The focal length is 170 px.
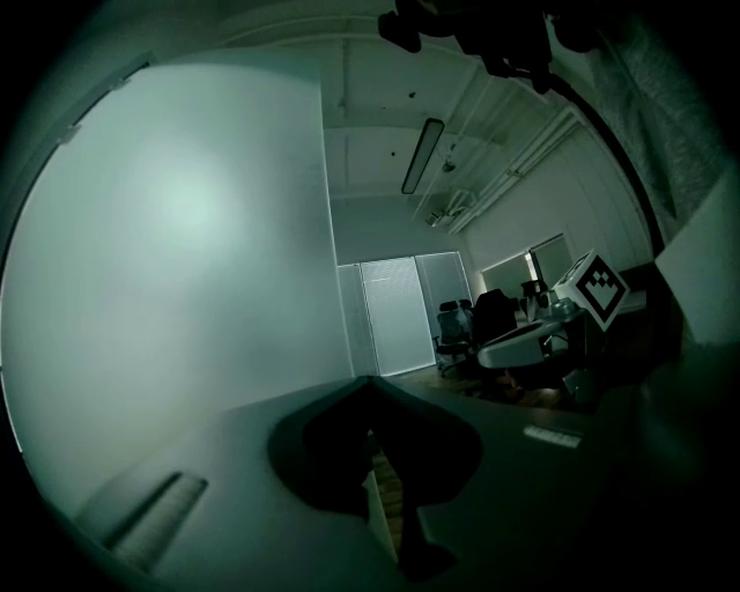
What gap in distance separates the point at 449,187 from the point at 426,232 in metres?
1.168

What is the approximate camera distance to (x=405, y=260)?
11.654ft

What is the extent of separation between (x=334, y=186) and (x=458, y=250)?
3047 mm

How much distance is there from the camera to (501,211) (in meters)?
2.742

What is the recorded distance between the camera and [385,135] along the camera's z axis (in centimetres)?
220.5

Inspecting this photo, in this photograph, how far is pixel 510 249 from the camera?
2.732m

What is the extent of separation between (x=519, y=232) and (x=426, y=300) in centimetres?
220.2

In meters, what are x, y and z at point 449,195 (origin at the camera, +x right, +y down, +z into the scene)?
(1.797, -2.213, 3.459)

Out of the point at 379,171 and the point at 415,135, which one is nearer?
the point at 415,135

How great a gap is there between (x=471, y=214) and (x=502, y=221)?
2.247 ft

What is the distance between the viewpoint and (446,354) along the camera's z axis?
2.584m

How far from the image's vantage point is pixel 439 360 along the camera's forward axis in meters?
3.027

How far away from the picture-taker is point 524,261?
8.250 ft

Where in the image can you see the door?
(175, 290)

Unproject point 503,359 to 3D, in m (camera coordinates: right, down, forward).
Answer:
(0.156, 0.078, 0.167)

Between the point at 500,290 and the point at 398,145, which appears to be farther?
the point at 398,145

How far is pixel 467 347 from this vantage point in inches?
92.16

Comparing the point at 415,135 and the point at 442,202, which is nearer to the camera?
the point at 415,135
